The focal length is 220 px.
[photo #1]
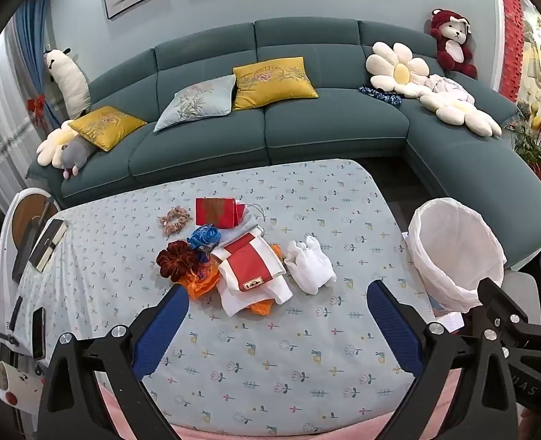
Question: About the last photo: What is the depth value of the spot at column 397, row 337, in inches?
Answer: 2.9

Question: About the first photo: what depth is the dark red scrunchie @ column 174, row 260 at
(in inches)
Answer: 15.2

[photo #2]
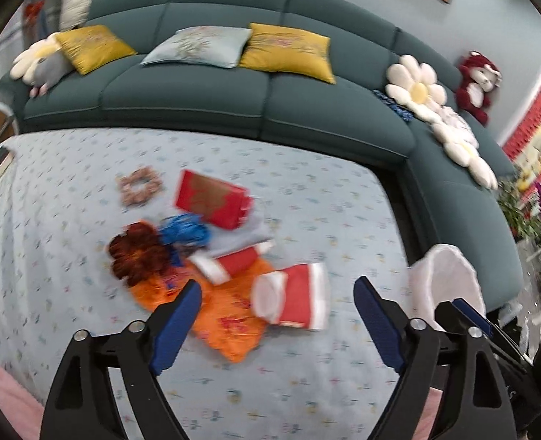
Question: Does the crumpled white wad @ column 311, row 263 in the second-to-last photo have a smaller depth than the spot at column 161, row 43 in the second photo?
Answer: Yes

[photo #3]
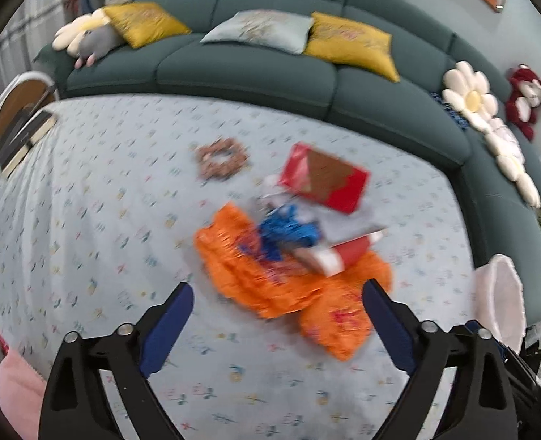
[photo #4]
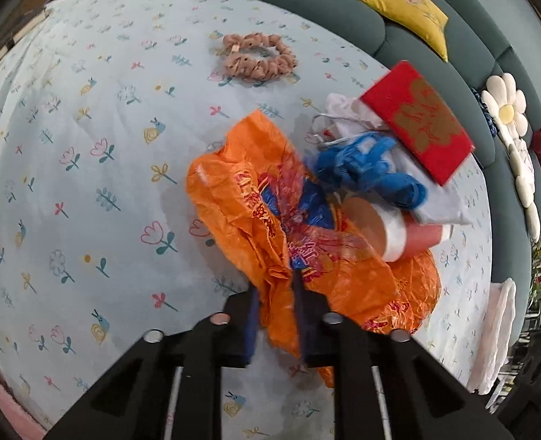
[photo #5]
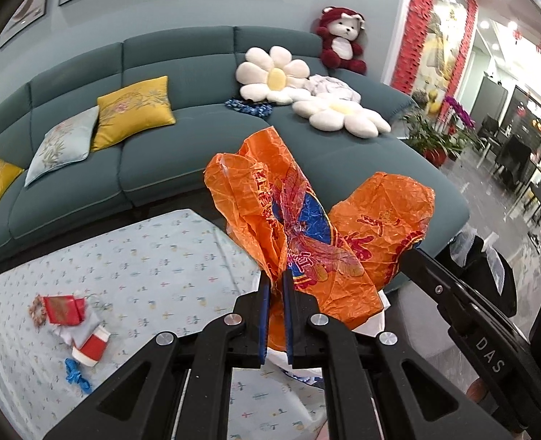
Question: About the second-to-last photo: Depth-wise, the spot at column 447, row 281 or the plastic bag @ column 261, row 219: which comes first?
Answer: plastic bag @ column 261, row 219

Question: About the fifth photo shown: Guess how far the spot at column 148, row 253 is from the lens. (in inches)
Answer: 16.8

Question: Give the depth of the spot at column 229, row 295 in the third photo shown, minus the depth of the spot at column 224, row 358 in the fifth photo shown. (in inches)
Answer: 5.9

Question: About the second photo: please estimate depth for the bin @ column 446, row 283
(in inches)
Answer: 16.7

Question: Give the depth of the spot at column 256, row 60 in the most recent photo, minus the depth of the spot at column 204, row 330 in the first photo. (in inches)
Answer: 31.3

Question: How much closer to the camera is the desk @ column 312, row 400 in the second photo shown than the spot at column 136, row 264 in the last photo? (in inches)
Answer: 7.6

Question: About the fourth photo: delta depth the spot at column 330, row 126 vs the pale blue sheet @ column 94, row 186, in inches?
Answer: 1.3

